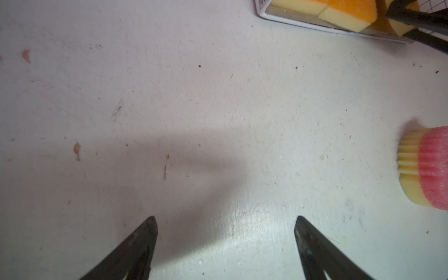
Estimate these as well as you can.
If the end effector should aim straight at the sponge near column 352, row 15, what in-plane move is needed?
Move the gripper 14.1 cm to the right and 12.3 cm up.
